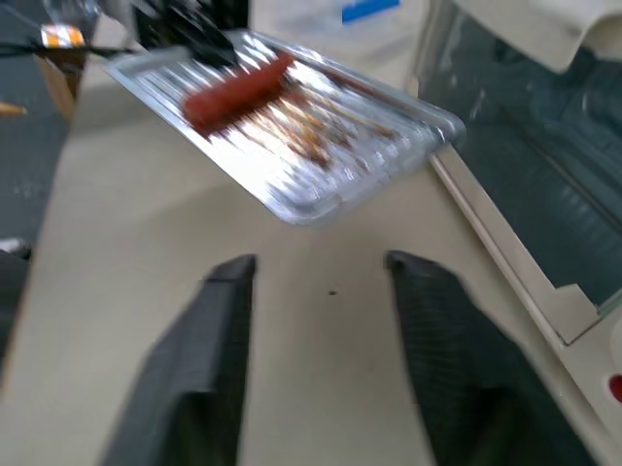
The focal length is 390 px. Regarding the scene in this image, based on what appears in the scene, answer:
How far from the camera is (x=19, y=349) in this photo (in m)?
0.195

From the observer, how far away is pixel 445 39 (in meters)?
0.322

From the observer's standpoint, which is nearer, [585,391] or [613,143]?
[585,391]

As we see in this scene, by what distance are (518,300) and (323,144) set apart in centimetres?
16.5

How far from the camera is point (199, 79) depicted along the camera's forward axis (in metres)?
0.277

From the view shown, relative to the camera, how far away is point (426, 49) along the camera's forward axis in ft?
1.077

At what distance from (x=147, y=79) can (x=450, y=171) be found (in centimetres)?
23.3

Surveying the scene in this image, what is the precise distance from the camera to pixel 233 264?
87mm

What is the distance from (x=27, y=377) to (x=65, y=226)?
4.22 inches

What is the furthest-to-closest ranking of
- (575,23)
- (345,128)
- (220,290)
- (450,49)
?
(450,49), (345,128), (575,23), (220,290)

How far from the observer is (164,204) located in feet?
0.928

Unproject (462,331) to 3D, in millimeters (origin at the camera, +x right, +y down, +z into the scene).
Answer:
(27, 17, 65)

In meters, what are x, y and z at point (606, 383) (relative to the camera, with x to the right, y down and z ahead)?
(0.144, 0.072, 0.181)

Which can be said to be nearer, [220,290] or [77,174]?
[220,290]

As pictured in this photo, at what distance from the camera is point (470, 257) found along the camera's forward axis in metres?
0.273

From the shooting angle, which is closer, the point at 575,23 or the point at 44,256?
the point at 575,23

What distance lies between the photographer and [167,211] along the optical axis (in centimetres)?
27.8

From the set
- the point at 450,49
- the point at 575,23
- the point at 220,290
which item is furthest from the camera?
the point at 450,49

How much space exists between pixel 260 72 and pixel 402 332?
0.227 m

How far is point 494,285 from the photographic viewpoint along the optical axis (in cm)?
25.8

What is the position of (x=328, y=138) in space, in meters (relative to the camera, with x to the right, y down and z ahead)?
(0.013, -0.056, 0.225)

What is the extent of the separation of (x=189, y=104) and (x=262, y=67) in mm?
67

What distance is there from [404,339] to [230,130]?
0.185 metres
